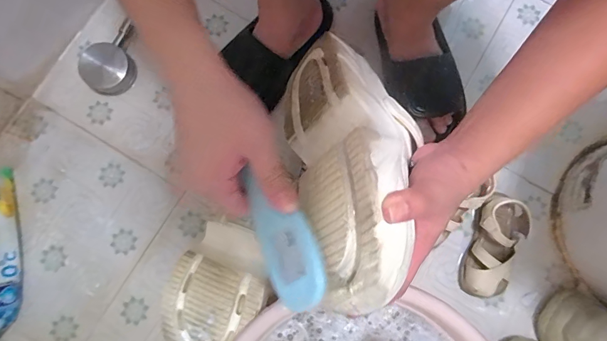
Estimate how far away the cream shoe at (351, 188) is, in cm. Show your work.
Edge pixels: (328, 32), (387, 303)
Real size across the line of sight ~ 24.6 cm
Size in the image = sqrt((387 - 328)**2 + (303 - 32)**2) = 277 px
Focal length ~ 370 px
Depth = focal length * real size / size in the image = 370 * 24.6 / 277 = 32.9 cm
